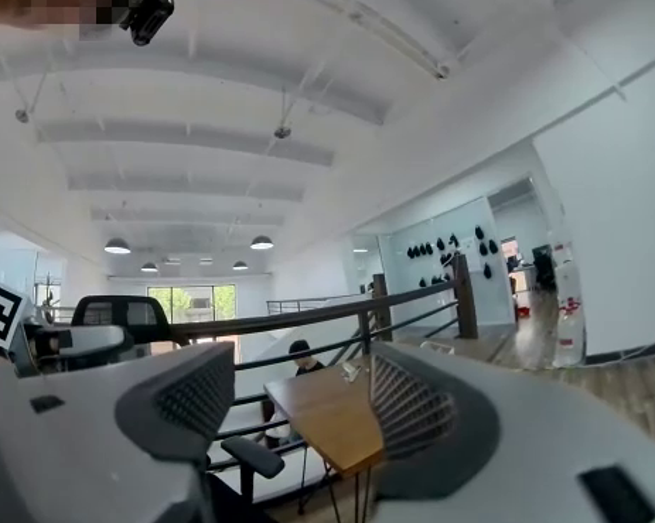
Operator: Locate any table and estimate the distance from the camera (cm).
Robot: 334,424, 55 centimetres
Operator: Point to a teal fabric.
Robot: I can't see the teal fabric here.
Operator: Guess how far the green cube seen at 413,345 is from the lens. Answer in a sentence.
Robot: I don't see a green cube.
Operator: Quick one: depth of the spot at pixel 251,58? Answer in a sentence.
Robot: In camera coordinates, the spot at pixel 251,58 has a depth of 170 centimetres.
